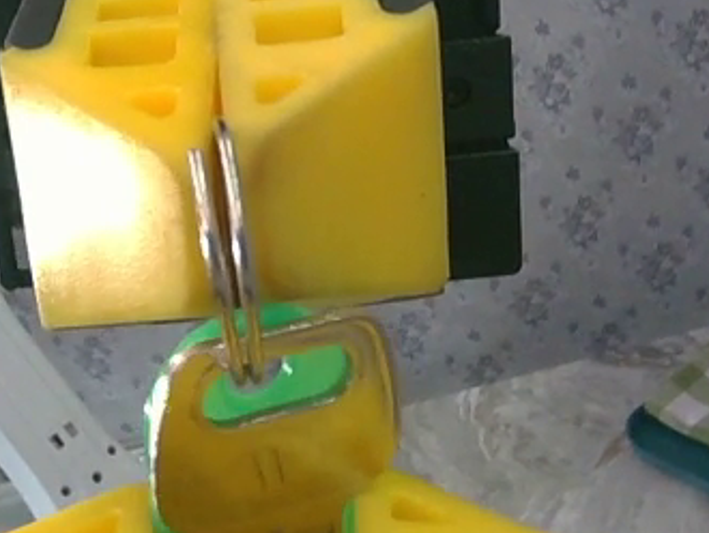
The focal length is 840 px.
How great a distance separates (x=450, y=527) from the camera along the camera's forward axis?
0.265ft

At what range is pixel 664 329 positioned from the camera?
0.821 meters

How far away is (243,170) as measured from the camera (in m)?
0.073

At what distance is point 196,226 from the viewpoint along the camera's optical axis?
0.075 meters

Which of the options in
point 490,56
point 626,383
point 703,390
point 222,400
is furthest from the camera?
point 626,383

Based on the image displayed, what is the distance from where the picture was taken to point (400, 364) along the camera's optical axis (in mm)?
812

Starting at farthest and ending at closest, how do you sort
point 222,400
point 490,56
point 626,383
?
1. point 626,383
2. point 490,56
3. point 222,400

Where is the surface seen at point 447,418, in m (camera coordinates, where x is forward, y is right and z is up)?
(0.731, 0.076, -0.125)

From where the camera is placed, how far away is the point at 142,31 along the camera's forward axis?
3.67 inches

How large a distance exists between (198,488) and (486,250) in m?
0.090

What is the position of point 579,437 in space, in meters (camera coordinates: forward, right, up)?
(0.671, 0.166, -0.127)

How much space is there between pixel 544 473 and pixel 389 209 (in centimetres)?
59.5

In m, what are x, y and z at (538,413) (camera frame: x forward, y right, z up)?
(0.708, 0.144, -0.116)

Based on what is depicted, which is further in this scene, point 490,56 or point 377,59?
point 490,56

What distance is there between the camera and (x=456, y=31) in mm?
159

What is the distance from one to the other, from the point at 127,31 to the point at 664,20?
0.685 metres

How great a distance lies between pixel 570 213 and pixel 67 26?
70.3cm

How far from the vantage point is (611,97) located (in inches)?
28.37

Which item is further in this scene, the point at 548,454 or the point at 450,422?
the point at 450,422

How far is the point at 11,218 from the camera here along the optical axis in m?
0.153

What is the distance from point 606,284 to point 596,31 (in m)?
0.231

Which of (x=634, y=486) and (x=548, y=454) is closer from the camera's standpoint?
(x=634, y=486)

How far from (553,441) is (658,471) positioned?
0.079m
